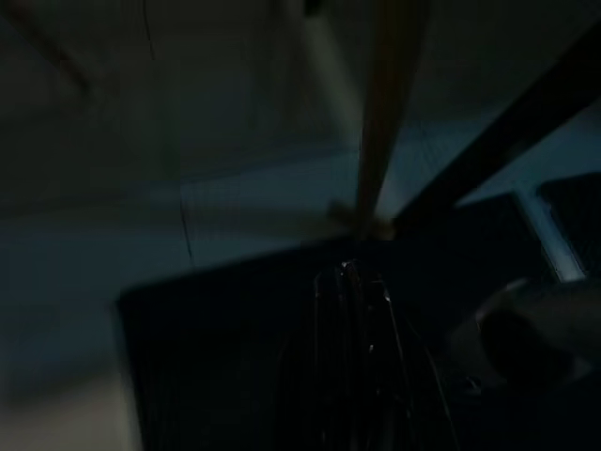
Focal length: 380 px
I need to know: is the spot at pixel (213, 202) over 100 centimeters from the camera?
No.
